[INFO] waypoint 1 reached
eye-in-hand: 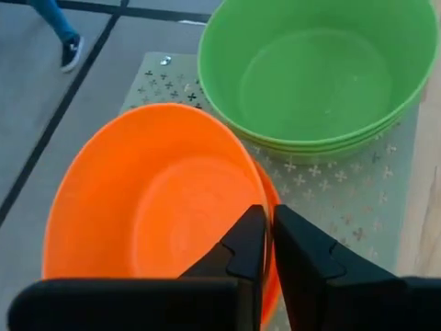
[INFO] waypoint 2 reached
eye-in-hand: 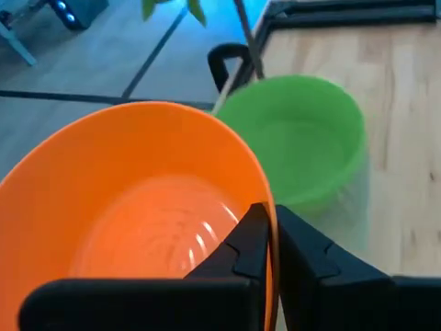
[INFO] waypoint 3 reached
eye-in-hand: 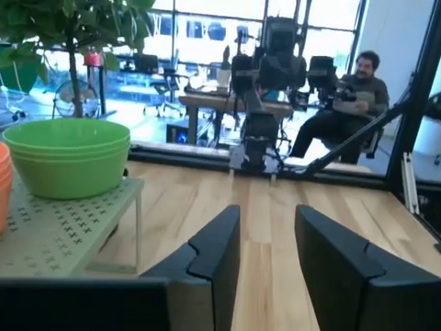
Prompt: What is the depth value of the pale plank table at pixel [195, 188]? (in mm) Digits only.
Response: 685

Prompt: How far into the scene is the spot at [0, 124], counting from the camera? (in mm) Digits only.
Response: 3992

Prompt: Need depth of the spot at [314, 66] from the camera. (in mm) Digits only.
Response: 548

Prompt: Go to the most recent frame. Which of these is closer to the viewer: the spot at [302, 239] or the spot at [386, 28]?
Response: spot at [302, 239]

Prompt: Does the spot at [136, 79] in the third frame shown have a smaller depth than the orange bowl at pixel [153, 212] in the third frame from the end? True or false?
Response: False

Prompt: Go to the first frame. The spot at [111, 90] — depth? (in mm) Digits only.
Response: 1698

